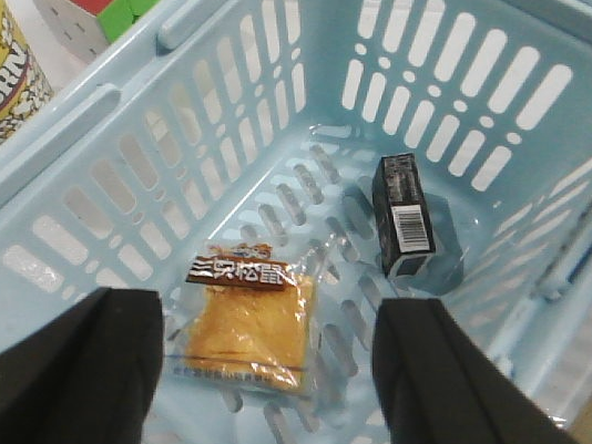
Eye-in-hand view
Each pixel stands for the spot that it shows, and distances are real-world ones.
### Length of the straight line joining the point at (2, 362) and the point at (299, 234)?
330 millimetres

### Is the point at (561, 234) at less than 390 millimetres from the camera?
Yes

### How far does the point at (540, 63) lie from the point of view of this shot?
287 millimetres

### I'd like the distance from the camera to the point at (40, 279).
279 millimetres

### which of the point at (299, 234) and the point at (2, 362) does the camera see from farther away
The point at (299, 234)

### how far apart the point at (40, 279) and the point at (561, 234)
250 millimetres

